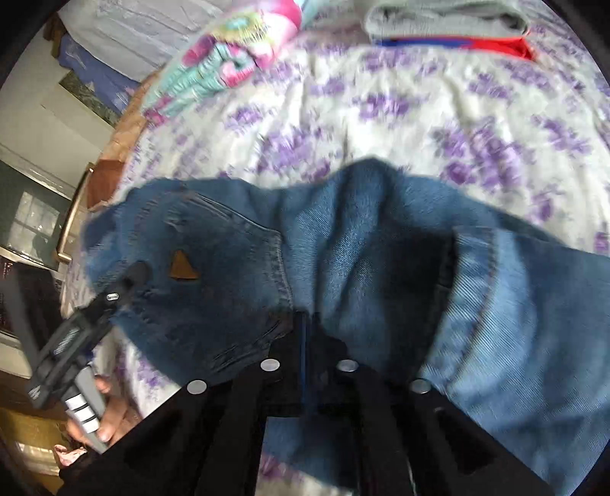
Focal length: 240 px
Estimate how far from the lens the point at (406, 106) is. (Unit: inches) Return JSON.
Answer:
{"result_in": 5.8}
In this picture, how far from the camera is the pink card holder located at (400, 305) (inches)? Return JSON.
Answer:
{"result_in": null}
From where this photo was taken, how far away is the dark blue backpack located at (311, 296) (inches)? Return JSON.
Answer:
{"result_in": null}
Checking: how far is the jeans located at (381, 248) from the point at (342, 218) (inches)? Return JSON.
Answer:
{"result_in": 1.0}
